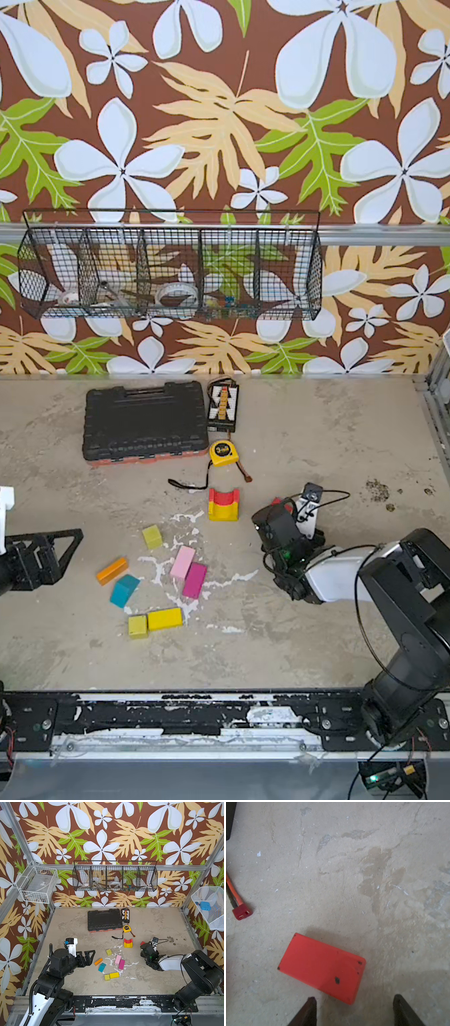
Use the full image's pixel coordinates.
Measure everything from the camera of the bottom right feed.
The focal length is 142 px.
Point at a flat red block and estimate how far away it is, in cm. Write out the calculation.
Position in the image: (321, 968)
Edge pixels: (287, 948), (359, 983)
Span in the image = √((359 - 287)² + (983 - 948)²) = 80 px
Physical span ≈ 6.0 cm
Depth = focal length × physical span / span in the image = 142 × 6.0 / 80 = 10.7 cm
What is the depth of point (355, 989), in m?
0.092
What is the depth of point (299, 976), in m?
0.099
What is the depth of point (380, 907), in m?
0.127
